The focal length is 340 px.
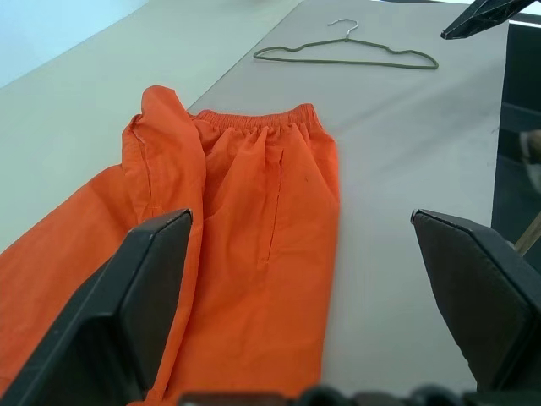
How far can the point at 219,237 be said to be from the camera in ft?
0.904

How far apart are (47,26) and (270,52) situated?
421 millimetres

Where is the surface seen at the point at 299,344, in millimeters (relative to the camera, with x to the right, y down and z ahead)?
(20, 92, 213)

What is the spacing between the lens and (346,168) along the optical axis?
34.3 cm

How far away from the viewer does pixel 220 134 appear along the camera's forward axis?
1.300ft

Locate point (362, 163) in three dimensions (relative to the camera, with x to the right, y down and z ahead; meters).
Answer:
(0.096, -0.040, 0.344)

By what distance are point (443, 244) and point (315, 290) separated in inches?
6.30

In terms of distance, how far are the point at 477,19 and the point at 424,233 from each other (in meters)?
0.253

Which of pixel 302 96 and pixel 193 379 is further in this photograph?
pixel 302 96

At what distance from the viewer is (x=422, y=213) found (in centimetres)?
10.2

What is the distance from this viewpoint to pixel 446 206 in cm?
29.2

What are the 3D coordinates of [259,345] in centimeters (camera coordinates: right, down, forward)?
(-0.6, 9.3, 21.5)

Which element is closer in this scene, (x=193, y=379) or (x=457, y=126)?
(x=193, y=379)

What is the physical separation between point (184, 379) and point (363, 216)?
19.3 cm

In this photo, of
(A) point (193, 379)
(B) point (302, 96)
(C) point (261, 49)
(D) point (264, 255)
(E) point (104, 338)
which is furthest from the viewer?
(C) point (261, 49)

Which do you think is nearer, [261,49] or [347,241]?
[347,241]

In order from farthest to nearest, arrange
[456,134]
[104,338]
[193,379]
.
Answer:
[456,134]
[193,379]
[104,338]

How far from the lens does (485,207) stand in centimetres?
28.7

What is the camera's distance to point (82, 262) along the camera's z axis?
0.277 meters

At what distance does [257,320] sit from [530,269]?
18.5 cm

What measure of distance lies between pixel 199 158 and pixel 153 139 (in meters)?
0.059

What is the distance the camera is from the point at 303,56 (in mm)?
533

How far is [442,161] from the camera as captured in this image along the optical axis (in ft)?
1.089
